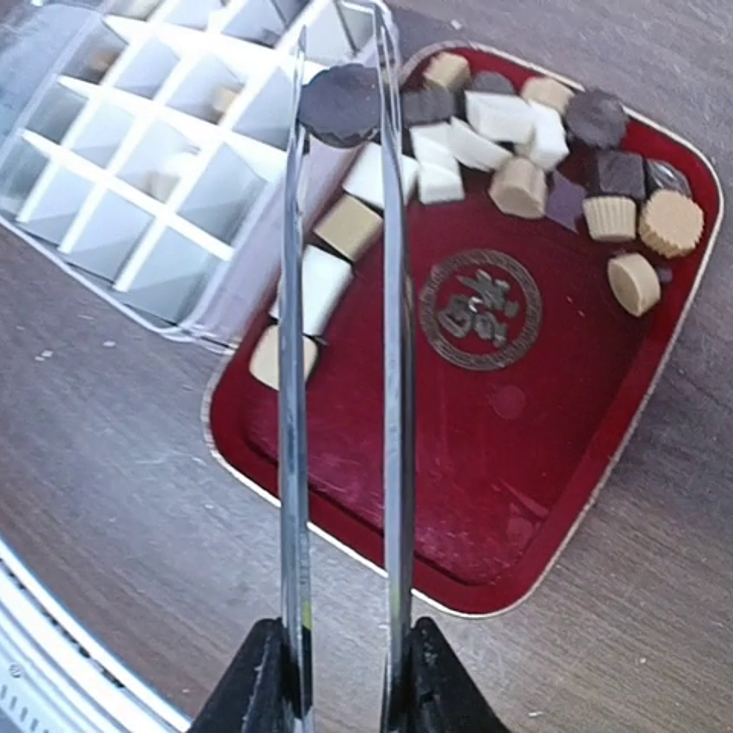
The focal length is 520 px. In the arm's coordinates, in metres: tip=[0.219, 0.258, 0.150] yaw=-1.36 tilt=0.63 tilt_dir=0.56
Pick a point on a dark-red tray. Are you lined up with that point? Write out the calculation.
Dark-red tray: at (521, 439)
Spot straight below the gripper: (419, 534)
Error right in the image ≈ 0.046 m
Error up in the image ≈ 0.041 m
Image right, in the arm's axes = (cos(yaw), sin(yaw)) = (cos(-1.36), sin(-1.36)) = (0.209, -0.978)
Image up, in the arm's axes = (-sin(yaw), cos(yaw)) = (0.978, 0.209)
Move = error right * image right + error up * image up = 0.046 * (0.209, -0.978) + 0.041 * (0.978, 0.209) = (0.050, -0.036) m
New position = tip + move = (0.219, 0.258) + (0.050, -0.036) = (0.269, 0.222) m
Length of the move = sqrt(0.050^2 + (-0.036)^2) = 0.062 m
Lined up (within 0.02 m)? 0.062 >= 0.02, so no
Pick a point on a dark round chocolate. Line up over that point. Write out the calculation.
Dark round chocolate: at (596, 118)
Spot straight below the gripper: (419, 534)
Error right in the image ≈ 0.094 m
Error up in the image ≈ 0.178 m
Image right, in the arm's axes = (cos(yaw), sin(yaw)) = (cos(-1.36), sin(-1.36)) = (0.209, -0.978)
Image up, in the arm's axes = (-sin(yaw), cos(yaw)) = (0.978, 0.209)
Move = error right * image right + error up * image up = 0.094 * (0.209, -0.978) + 0.178 * (0.978, 0.209) = (0.194, -0.055) m
New position = tip + move = (0.219, 0.258) + (0.194, -0.055) = (0.413, 0.203) m
Length of the move = sqrt(0.194^2 + (-0.055)^2) = 0.202 m
Lined up already (within 0.02 m)? 0.202 >= 0.02, so no
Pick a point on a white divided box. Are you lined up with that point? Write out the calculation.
White divided box: at (141, 167)
Spot straight below the gripper: (419, 534)
Error right in the image ≈ -0.124 m
Error up in the image ≈ 0.177 m
Image right, in the arm's axes = (cos(yaw), sin(yaw)) = (cos(-1.36), sin(-1.36)) = (0.209, -0.978)
Image up, in the arm's axes = (-sin(yaw), cos(yaw)) = (0.978, 0.209)
Move = error right * image right + error up * image up = -0.124 * (0.209, -0.978) + 0.177 * (0.978, 0.209) = (0.147, 0.158) m
New position = tip + move = (0.219, 0.258) + (0.147, 0.158) = (0.366, 0.416) m
Length of the move = sqrt(0.147^2 + 0.158^2) = 0.216 m
Lined up (within 0.02 m)? 0.216 >= 0.02, so no
